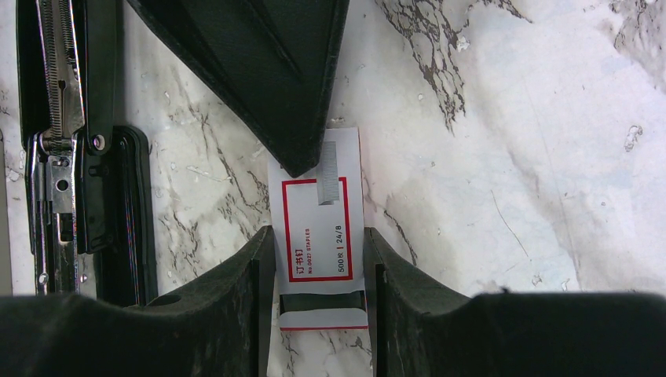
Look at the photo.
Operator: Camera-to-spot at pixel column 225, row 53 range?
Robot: About 0.095 metres
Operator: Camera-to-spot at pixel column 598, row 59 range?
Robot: About 0.149 metres
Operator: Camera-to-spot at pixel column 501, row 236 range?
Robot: About 0.155 metres
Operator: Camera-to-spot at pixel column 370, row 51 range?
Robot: About 0.148 metres
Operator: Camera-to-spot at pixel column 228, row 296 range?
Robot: About 0.076 metres
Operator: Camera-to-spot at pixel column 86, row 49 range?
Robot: About 0.122 metres
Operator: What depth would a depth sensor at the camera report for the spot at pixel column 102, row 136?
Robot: About 0.128 metres
